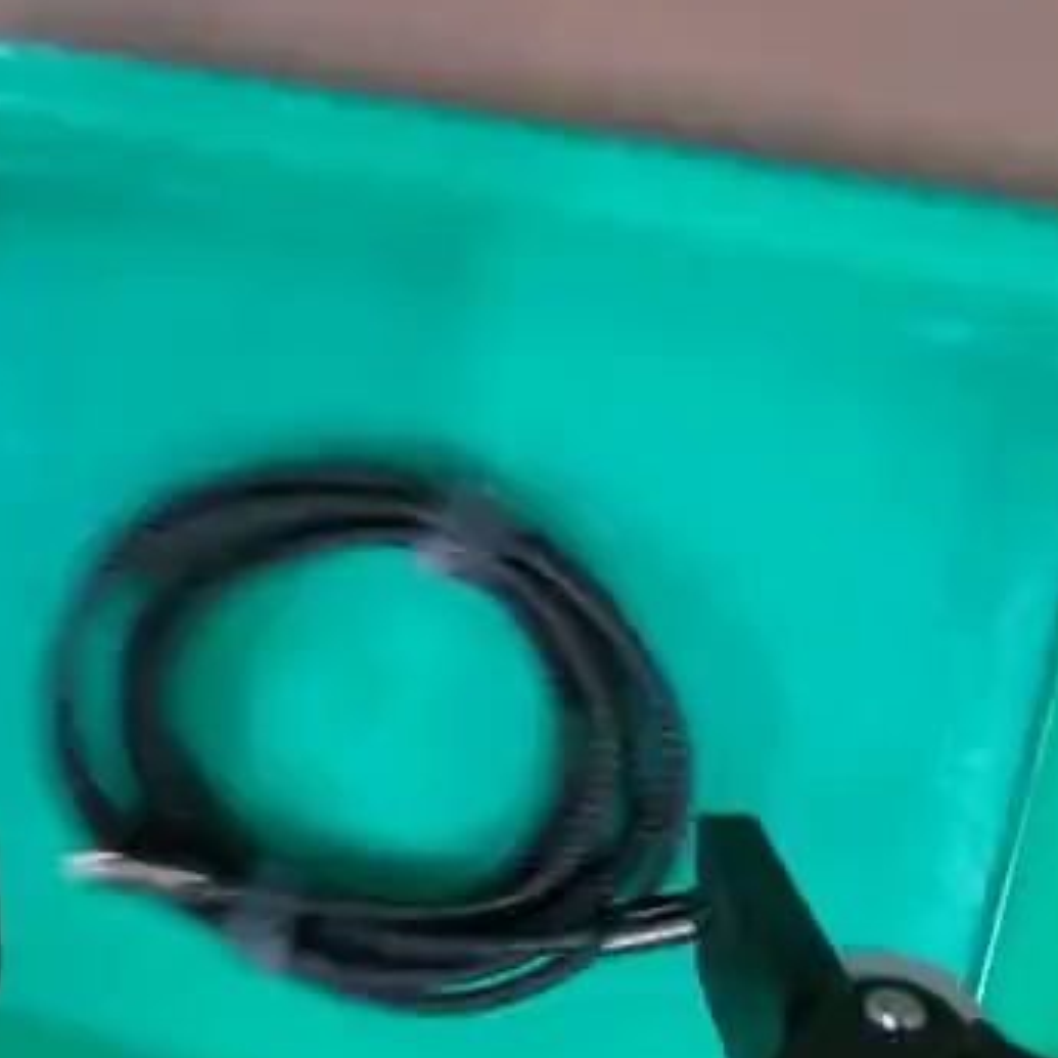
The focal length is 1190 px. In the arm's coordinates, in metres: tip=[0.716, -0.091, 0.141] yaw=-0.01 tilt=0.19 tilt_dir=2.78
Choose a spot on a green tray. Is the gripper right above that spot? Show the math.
Green tray: at (909, 467)
Spot straight below the gripper: (484, 606)
Gap right in the image ≈ 0.098 m
Gap up in the image ≈ 0.034 m
Image right, in the arm's axes = (cos(yaw), sin(yaw)) = (cos(-0.01), sin(-0.01)) = (1.000, -0.010)
Image up, in the arm's axes = (-sin(yaw), cos(yaw)) = (0.010, 1.000)
Move = gap right * image right + gap up * image up = 0.098 * (1.000, -0.010) + 0.034 * (0.010, 1.000) = (0.098, 0.033) m
Goal = tip + move = (0.716, -0.091) + (0.098, 0.033) = (0.814, -0.058) m
Distance to move = sqrt(0.098^2 + 0.033^2) = 0.103 m
Lined up (within 0.02 m)? 0.103 >= 0.02, so no
